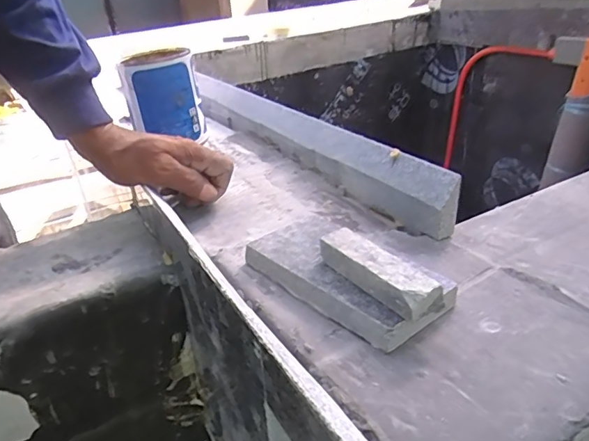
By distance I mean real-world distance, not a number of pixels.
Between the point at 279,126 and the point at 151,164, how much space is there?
231 millimetres

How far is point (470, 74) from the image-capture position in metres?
1.765

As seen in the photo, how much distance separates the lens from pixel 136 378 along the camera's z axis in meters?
0.428

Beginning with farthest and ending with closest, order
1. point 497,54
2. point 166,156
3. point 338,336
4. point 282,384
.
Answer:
point 497,54 > point 166,156 > point 338,336 > point 282,384

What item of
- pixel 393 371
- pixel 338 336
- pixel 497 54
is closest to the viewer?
pixel 393 371

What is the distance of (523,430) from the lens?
0.247 m

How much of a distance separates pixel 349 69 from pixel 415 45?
0.310 metres

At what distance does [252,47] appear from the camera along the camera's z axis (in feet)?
5.017

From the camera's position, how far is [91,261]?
1.394ft

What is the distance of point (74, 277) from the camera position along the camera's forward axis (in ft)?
1.312

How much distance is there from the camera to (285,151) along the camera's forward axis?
60.7cm

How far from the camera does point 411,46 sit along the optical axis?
1843mm

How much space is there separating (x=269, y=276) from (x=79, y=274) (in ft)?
0.557

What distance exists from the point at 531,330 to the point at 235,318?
19.1cm

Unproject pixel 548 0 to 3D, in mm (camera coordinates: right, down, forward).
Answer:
(788, -683, 1540)

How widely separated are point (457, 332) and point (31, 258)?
376mm

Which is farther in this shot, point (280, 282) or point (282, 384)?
point (280, 282)

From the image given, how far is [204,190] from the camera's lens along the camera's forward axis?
1.545 feet

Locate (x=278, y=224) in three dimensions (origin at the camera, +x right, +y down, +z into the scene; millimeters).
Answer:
(-16, 4, 464)

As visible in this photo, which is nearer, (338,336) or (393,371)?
(393,371)

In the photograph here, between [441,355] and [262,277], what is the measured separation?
0.490 feet

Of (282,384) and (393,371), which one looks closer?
(282,384)

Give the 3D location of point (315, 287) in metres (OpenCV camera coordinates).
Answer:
(0.014, 0.048, 0.339)
